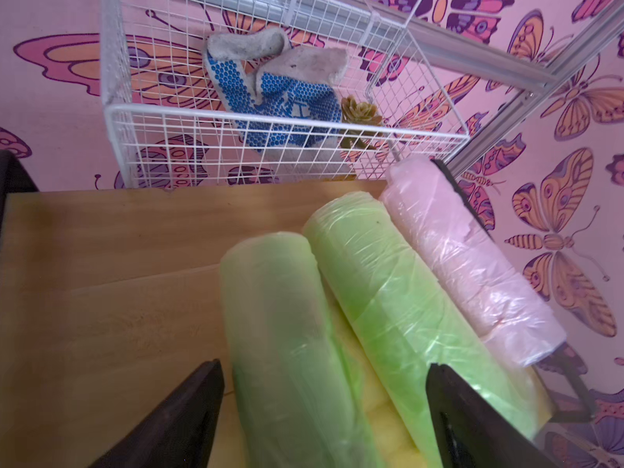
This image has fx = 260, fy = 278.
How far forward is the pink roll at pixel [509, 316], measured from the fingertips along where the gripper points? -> 51 millimeters
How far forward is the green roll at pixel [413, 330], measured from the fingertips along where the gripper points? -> 25 millimeters
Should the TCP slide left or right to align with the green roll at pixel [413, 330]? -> right
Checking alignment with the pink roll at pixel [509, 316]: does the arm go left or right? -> right
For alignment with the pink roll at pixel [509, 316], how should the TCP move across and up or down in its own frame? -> 105 millimeters to the right, 21 millimeters down
